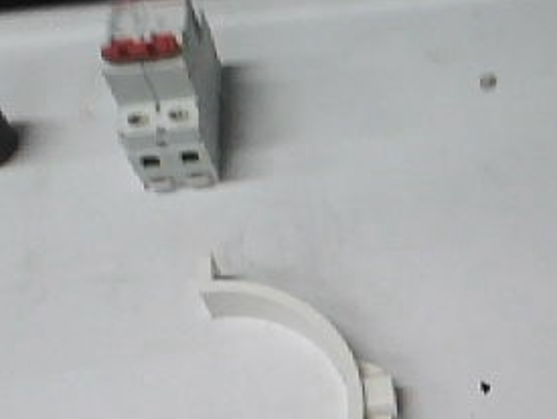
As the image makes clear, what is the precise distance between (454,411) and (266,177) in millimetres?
148

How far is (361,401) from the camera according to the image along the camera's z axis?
0.371 meters

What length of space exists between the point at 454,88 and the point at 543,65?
4.5 centimetres

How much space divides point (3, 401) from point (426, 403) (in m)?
0.172

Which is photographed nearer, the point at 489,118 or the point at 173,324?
the point at 173,324

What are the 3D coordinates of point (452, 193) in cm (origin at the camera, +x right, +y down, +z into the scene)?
(7.8, -0.8, 44.4)

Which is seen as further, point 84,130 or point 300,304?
point 84,130

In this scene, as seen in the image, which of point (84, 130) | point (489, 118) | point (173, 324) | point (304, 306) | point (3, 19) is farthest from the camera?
point (3, 19)

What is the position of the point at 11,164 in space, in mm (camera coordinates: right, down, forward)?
(-126, -21, 499)

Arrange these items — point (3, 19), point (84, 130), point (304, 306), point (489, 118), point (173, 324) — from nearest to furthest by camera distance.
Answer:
point (304, 306) → point (173, 324) → point (489, 118) → point (84, 130) → point (3, 19)

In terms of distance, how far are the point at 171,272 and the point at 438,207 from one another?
121 mm

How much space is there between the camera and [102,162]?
0.490m

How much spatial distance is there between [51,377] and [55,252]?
6.4 cm

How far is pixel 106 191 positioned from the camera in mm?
479

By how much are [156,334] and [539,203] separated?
0.175 meters

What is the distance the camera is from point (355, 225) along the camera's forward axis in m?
0.442

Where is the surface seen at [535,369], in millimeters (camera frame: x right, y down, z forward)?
(102, 63, 384)

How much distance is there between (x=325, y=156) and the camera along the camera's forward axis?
18.48 inches

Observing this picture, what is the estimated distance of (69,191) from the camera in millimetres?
483

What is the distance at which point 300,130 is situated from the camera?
0.482 metres

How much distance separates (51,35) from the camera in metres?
0.552

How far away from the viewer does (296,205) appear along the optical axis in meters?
0.455
